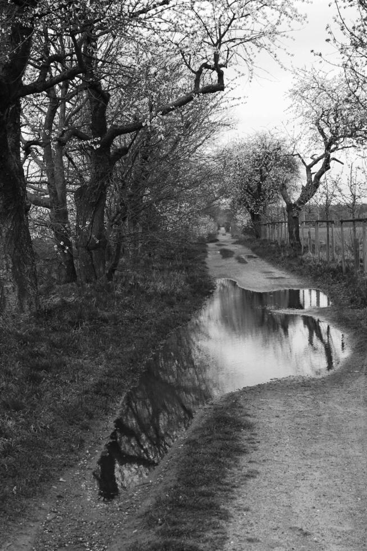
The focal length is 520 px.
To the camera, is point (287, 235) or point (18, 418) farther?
point (287, 235)

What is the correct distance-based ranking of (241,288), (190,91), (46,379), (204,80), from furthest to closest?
(241,288) > (204,80) > (190,91) > (46,379)

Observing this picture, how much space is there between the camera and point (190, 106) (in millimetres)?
14156

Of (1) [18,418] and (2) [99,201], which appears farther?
(2) [99,201]

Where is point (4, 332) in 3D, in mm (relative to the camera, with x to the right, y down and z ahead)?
(-3043, 959, 8828)

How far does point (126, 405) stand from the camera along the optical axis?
760cm

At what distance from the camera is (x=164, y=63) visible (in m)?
13.6

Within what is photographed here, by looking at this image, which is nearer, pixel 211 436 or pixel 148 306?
pixel 211 436

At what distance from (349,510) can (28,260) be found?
752cm

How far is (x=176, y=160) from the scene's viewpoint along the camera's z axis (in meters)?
14.7

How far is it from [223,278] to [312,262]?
13.0 feet

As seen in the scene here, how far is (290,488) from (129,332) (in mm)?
6517

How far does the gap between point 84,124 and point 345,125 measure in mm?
6619

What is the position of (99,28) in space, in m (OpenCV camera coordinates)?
(-1.52, -4.44, 9.36)

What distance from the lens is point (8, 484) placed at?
4.95 meters

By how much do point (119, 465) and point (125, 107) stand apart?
10608 mm

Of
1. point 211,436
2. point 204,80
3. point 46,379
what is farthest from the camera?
point 204,80

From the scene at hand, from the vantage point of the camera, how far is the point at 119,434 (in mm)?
6617

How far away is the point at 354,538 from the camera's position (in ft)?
12.7

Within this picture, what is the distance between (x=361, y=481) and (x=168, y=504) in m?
1.81

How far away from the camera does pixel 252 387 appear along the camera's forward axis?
8.09 metres

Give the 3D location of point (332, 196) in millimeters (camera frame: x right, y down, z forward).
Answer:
(8215, -4339, 28578)

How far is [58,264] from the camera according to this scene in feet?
52.1
